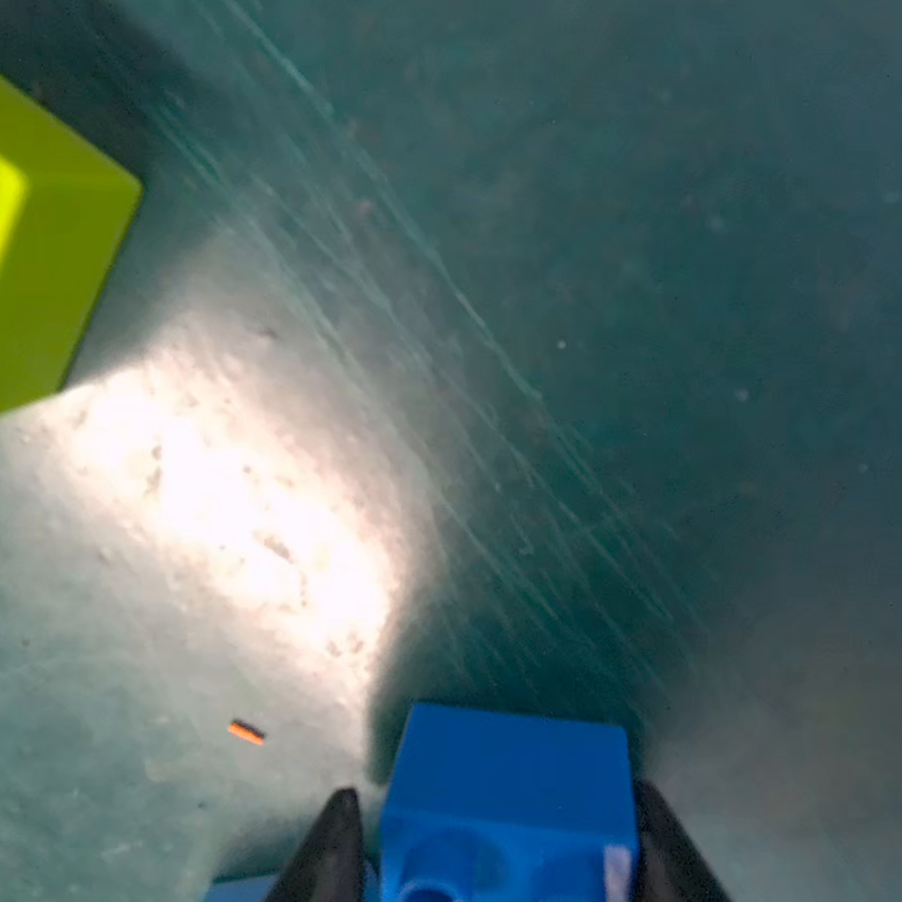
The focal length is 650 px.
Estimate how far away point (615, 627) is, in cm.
9.0
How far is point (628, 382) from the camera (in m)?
0.08
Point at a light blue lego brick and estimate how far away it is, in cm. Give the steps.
Pixel: (508, 836)
Edge pixels: (381, 866), (629, 895)
Size in the image = √((629 − 381)² + (895 − 866)²) = 250 px
Actual size ≈ 3.0 cm
Distance from the camera = focal length × actual size ÷ size in the image = 650 × 3.0 ÷ 250 = 7.8 cm
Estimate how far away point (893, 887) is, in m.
0.10
